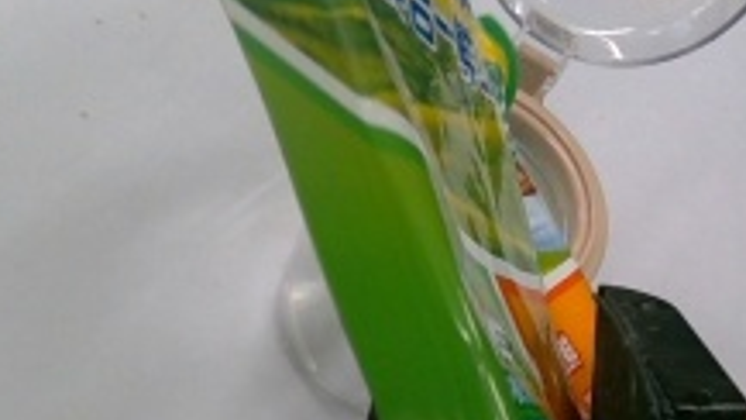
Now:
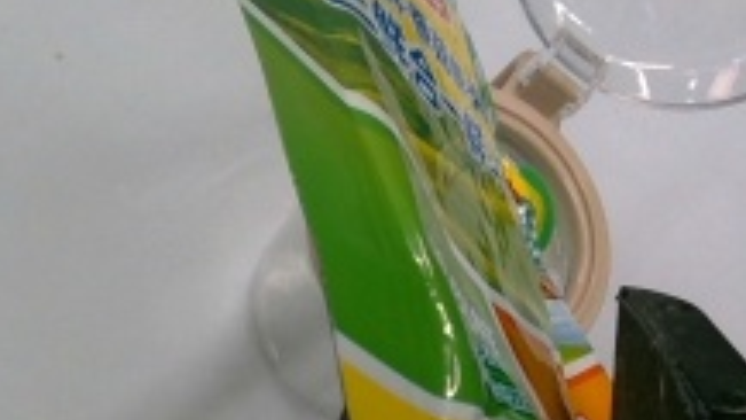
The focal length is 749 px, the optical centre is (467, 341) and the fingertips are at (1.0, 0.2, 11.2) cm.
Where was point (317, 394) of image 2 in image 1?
[350, 393]
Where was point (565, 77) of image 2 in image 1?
[541, 54]
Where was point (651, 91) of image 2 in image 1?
[623, 53]
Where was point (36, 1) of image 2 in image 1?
[59, 71]
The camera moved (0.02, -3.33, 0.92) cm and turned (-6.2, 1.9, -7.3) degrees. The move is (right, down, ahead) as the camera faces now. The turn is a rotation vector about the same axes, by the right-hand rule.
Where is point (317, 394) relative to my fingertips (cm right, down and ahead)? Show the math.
Match in image 1: (350, 393)
Lens distortion: small
Without the rotation = (350, 393) rotated by (6.2, -1.9, 7.3) degrees = (324, 295)
Shift in y = 295 - 394 = -99 px
Pixels from centre = 295 - 341 = -46 px
Depth = (focal length * move down - pixels from centre * move ahead) / shift = (749 * (-3.33) - (-46) * 0.92) / (-99) = (-2494.17 - (-42.32)) / (-99) = -2451.85 / (-99) = 24.8 cm
Right of the camera = (x - centre x) * depth / focal length = (317 - 467) * 24.8 / 749 = -5.0 cm
Down from the camera = (y - centre y) * depth / focal length = (394 - 341) * 24.8 / 749 = 1.8 cm
Offset = (right, down, depth) - fingertips = (-5.0, 1.8, 24.8) - (1.0, 0.2, 11.2) = (-6.0, 1.6, 13.6) cm
Is that point where the fingertips would close? no
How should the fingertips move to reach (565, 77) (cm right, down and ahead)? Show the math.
Match in image 1: (541, 54)
Lens distortion: small
Without the rotation = (541, 54) rotated by (6.2, -1.9, 7.3) degrees = (562, -31)
Shift in y = -31 - 77 = -108 px
Pixels from centre = -31 - 341 = -372 px
Depth = (focal length * move down - pixels from centre * move ahead) / shift = (749 * (-3.33) - (-372) * 0.92) / (-108) = (-2494.17 - (-342.24)) / (-108) = -2151.93 / (-108) = 19.9 cm
Right of the camera = (x - centre x) * depth / focal length = (565 - 467) * 19.9 / 749 = 2.6 cm
Down from the camera = (y - centre y) * depth / focal length = (77 - 341) * 19.9 / 749 = -7.0 cm
Offset = (right, down, depth) - fingertips = (2.6, -7.0, 19.9) - (1.0, 0.2, 11.2) = (1.6, -7.2, 8.7) cm
Is that point where the fingertips would close? no
